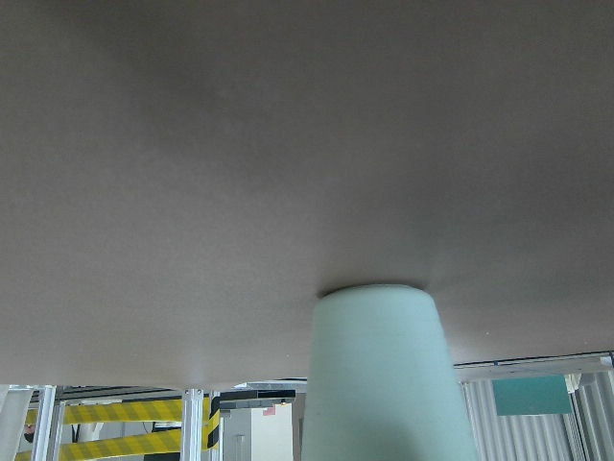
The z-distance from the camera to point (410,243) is 15.2 cm.
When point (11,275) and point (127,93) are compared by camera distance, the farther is point (11,275).
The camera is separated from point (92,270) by 16.3 cm.
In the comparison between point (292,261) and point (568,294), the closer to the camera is point (292,261).
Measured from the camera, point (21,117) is 7.9 cm away.
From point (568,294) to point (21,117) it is 25.9 cm.
